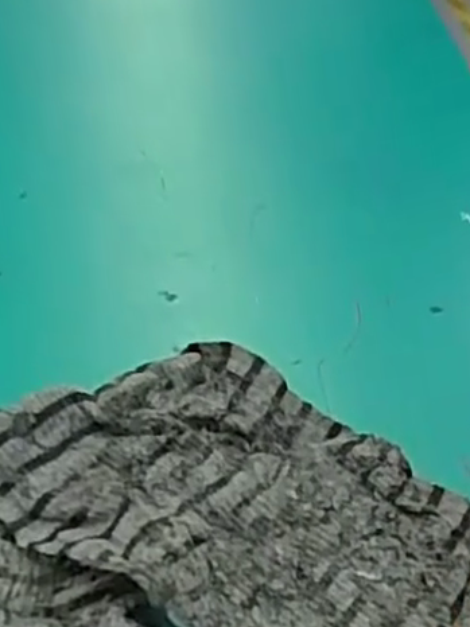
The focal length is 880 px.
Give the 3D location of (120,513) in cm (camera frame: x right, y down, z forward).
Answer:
(-3.1, 5.4, 23.8)

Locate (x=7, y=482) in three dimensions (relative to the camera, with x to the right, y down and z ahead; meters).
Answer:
(-0.063, 0.047, 0.247)

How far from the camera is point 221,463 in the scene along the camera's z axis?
254 mm

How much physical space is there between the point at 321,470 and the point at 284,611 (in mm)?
46

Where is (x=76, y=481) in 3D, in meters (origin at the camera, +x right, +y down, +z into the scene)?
(-0.045, 0.048, 0.251)

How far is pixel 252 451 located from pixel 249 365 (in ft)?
0.087

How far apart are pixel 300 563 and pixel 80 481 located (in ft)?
0.221

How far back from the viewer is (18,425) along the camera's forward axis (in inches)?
9.98

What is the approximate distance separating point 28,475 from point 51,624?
1.68 inches

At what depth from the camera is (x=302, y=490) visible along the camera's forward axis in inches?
9.67

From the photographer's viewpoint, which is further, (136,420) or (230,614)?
(136,420)

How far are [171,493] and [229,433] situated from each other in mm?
26

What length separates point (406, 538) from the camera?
0.238m

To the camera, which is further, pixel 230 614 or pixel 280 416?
pixel 280 416

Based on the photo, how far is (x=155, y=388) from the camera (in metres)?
0.268

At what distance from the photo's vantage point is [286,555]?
9.24 inches

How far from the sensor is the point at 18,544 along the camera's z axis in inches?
9.34

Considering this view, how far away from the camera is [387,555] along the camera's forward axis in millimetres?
235

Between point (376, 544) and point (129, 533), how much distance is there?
0.067 m

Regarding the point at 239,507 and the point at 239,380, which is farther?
the point at 239,380

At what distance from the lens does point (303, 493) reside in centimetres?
24.5
